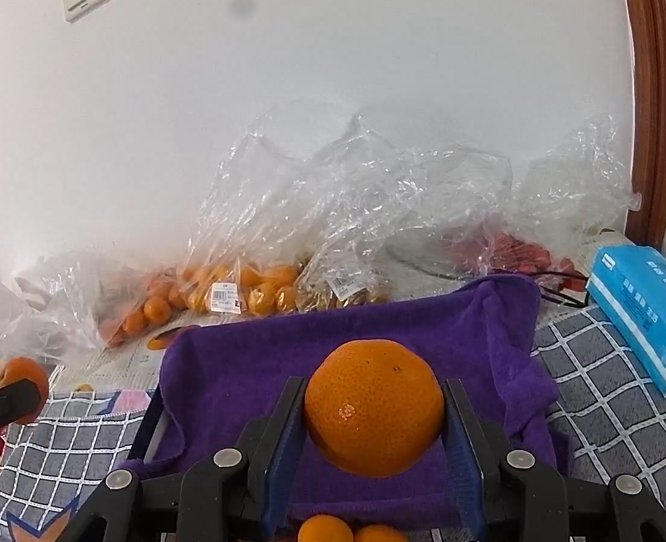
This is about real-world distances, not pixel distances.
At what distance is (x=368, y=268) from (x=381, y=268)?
0.014 metres

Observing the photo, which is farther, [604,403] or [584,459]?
[604,403]

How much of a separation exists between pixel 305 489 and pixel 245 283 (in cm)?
26.2

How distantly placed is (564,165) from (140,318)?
1.970ft

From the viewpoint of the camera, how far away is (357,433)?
0.294 ft

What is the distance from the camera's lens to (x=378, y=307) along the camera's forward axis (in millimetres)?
365

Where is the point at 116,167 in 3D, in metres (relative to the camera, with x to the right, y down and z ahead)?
(-0.330, -0.158, 0.481)

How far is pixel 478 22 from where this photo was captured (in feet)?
1.220

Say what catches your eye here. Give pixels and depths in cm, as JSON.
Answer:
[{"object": "blue tissue packet", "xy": [660, 317], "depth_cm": 21.7}]

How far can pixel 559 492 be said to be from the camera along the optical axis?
5.5cm

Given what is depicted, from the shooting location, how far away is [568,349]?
0.290 metres

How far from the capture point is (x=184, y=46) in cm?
39.8

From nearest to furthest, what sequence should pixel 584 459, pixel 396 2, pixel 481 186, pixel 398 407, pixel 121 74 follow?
1. pixel 398 407
2. pixel 584 459
3. pixel 481 186
4. pixel 396 2
5. pixel 121 74

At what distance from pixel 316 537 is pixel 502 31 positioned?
1.821ft

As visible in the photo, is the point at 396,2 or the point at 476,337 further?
the point at 396,2

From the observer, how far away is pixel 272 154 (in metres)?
0.389

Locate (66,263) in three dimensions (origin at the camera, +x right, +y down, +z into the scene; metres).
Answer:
(-0.323, -0.014, 0.365)

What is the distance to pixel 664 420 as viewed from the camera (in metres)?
0.190
